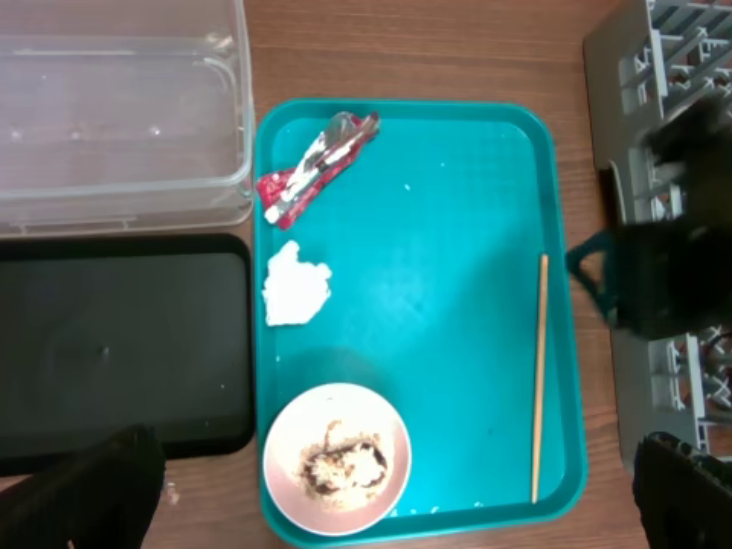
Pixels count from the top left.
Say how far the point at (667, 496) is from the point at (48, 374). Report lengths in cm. Best guess: 48.8 centimetres.
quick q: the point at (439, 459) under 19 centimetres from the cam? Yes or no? No
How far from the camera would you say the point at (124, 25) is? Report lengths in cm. I'd say 47.5 centimetres.
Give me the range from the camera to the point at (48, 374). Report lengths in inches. Roughly 17.4 inches.
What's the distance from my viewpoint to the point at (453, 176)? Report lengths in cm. Somewhere near 50.5 centimetres.
